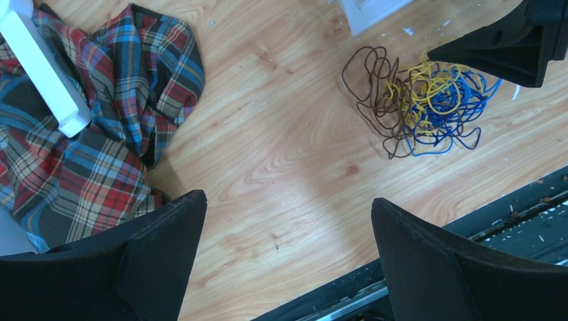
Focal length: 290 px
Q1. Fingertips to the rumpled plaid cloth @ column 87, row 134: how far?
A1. approx. 10.7in

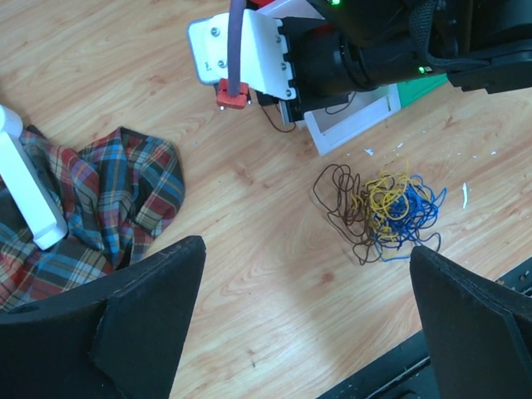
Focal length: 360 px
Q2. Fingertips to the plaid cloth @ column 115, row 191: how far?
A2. approx. 13.6in

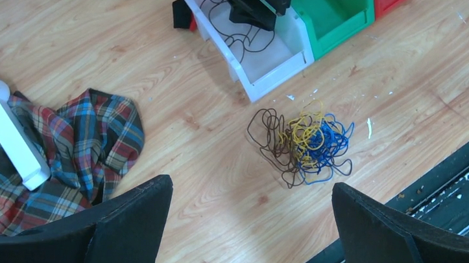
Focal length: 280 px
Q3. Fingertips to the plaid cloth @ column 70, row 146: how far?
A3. approx. 13.7in

